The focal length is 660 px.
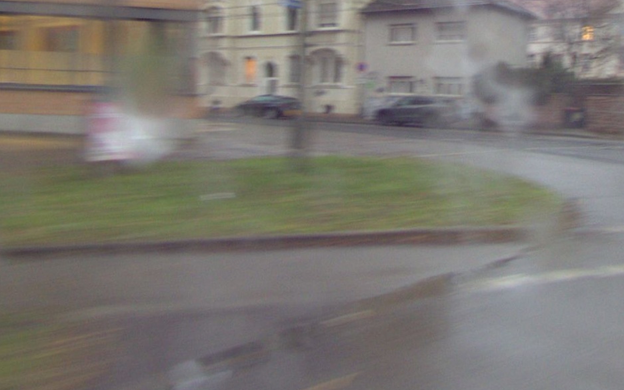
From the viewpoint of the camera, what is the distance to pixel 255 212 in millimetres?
7636

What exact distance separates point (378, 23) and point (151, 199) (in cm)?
3365

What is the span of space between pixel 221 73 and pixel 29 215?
4402 cm

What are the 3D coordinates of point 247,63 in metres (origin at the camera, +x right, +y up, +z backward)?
(-4.75, 9.33, -48.30)

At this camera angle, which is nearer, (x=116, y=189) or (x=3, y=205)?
(x=3, y=205)

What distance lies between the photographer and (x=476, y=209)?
27.0ft

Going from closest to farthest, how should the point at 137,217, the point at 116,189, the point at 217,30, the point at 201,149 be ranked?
the point at 137,217 < the point at 116,189 < the point at 201,149 < the point at 217,30

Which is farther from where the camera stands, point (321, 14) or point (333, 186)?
point (321, 14)

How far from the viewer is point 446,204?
8275mm

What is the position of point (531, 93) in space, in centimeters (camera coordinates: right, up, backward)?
(1139, 505, -3333)

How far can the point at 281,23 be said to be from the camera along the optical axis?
148 feet

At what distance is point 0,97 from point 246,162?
8.46m

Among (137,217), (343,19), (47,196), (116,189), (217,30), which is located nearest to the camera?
(137,217)

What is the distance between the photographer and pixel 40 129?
1722 centimetres

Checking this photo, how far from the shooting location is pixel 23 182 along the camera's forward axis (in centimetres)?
955

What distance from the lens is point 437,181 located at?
10.1 m

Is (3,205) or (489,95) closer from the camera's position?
(3,205)

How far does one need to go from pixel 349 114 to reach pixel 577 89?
45.7 feet

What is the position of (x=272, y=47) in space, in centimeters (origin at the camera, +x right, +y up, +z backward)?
(-277, 1003, -4607)

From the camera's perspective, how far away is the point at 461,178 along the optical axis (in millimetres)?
10953

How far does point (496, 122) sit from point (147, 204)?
98.5ft

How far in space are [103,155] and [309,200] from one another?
11.8ft

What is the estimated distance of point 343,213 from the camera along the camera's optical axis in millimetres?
7666
